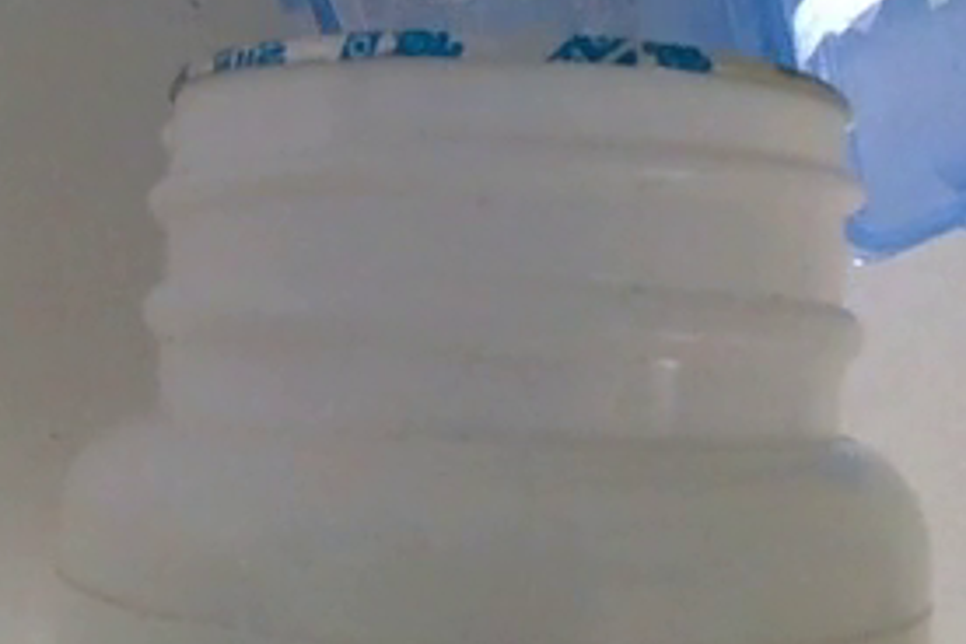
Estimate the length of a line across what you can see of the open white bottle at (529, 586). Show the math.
Real size ≈ 4.0 cm
Edge pixels: (60, 571), (928, 599)
Size in the image = √((928 - 60)² + (599 - 571)²) = 868 px
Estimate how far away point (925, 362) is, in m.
0.128
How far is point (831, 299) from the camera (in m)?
0.065
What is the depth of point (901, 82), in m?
0.090
